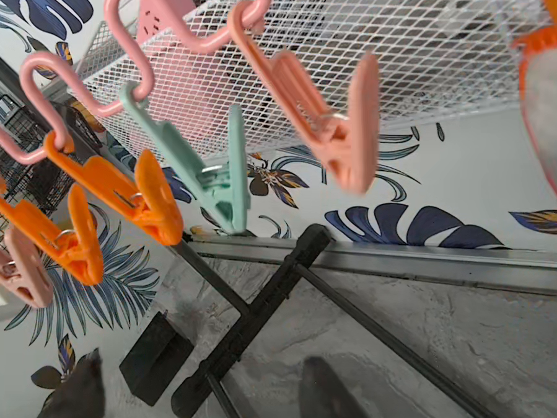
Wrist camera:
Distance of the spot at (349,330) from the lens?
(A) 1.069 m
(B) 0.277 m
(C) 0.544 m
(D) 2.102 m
C
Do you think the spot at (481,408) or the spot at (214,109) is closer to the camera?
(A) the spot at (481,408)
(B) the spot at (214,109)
B
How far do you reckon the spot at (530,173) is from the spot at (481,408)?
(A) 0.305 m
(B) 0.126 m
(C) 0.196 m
C
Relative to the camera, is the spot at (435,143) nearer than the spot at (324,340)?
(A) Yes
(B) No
A
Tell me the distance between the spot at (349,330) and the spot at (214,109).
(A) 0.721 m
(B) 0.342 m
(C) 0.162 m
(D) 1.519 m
B
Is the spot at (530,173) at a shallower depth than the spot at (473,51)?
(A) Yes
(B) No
B
